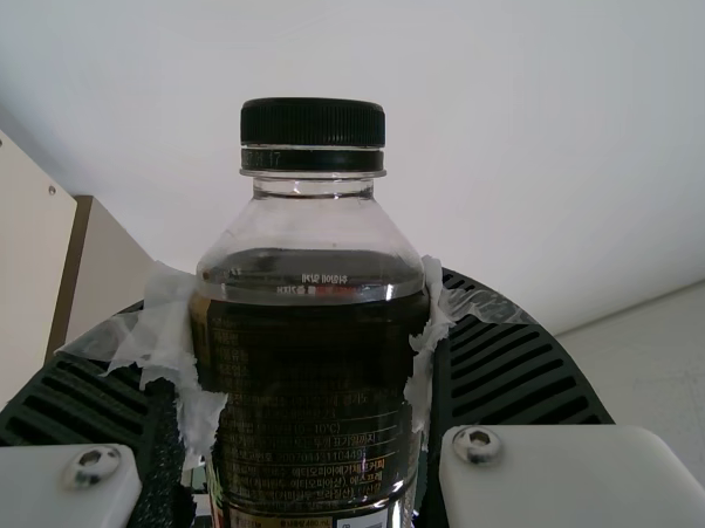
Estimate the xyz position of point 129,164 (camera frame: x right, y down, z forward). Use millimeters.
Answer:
(-343, -153, 696)

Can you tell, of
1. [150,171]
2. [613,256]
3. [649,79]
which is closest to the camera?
[649,79]

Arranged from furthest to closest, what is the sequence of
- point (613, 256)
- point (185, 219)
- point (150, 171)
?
point (613, 256) > point (185, 219) > point (150, 171)

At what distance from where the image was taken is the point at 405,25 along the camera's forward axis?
477 mm

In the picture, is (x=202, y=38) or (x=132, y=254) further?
(x=132, y=254)

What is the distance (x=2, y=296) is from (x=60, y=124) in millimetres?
247

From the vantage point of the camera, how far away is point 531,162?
712mm

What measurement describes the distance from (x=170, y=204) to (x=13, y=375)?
34.6 cm

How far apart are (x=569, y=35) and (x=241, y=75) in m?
0.378

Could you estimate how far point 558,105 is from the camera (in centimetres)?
60.8

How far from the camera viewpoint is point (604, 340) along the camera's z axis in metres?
1.453

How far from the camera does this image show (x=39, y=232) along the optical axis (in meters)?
0.686

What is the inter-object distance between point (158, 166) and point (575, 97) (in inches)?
23.93

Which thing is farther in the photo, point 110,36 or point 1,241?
point 1,241

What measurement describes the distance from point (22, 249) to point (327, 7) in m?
0.547

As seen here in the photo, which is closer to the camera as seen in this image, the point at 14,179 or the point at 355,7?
the point at 355,7

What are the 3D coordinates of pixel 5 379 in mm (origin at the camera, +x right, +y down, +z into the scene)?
(-476, 159, 619)

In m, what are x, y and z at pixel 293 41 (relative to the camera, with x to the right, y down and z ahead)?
(-0.064, -0.242, 0.492)

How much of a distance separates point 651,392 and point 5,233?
157.8cm

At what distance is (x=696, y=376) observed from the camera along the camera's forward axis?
48.30 inches

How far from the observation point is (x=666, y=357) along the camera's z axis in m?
1.293

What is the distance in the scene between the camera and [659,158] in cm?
70.5

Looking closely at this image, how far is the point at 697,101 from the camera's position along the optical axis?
59.8cm
